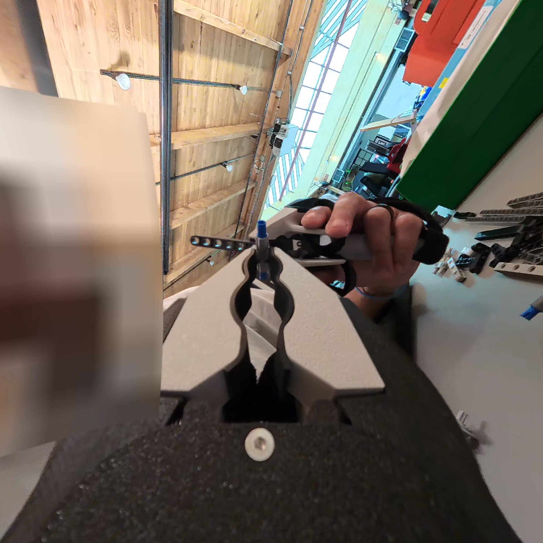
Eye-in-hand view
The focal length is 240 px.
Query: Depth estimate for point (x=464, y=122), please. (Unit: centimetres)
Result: 36
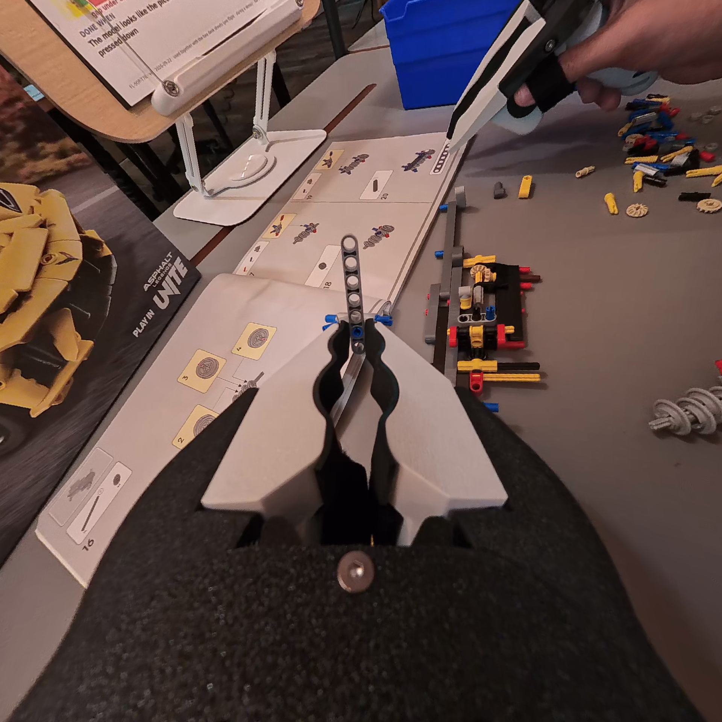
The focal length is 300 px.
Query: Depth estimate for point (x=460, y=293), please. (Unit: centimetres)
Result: 21
